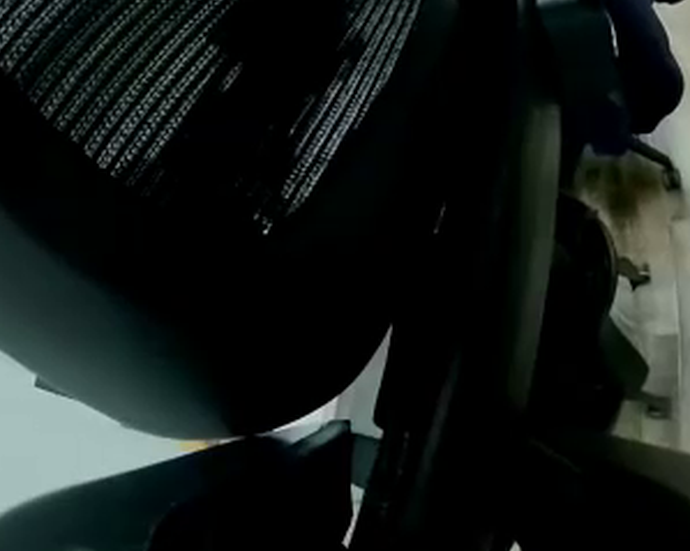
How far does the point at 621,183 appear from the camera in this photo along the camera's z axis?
0.89 metres

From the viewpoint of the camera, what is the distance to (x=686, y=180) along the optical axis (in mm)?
701

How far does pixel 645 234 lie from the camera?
2.600 feet

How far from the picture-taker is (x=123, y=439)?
0.87 meters

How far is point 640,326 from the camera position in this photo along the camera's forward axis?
2.462 feet

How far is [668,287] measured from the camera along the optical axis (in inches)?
27.76

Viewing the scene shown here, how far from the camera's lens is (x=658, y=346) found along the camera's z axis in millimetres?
693

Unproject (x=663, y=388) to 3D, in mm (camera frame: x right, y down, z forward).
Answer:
(804, 315, 653)

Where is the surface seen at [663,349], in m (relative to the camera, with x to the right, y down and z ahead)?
(0.828, 0.215, 0.681)

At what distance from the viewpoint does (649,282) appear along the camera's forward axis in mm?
753

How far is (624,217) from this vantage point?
859 millimetres
